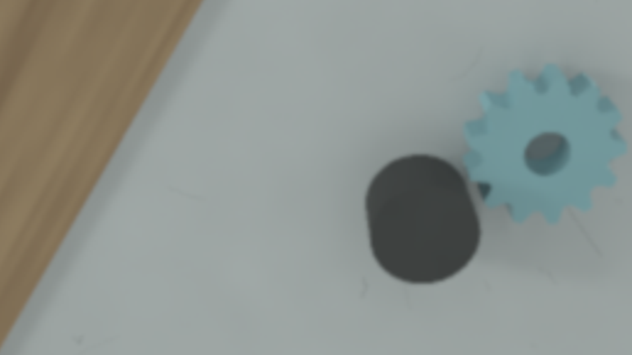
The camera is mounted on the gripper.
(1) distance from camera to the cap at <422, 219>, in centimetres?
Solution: 20 cm
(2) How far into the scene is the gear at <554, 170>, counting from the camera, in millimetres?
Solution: 211 mm
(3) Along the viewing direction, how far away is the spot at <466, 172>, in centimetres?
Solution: 22 cm
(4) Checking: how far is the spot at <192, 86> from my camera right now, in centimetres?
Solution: 21 cm
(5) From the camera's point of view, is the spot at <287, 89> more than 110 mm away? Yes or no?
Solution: yes
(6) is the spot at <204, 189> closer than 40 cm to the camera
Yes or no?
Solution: yes
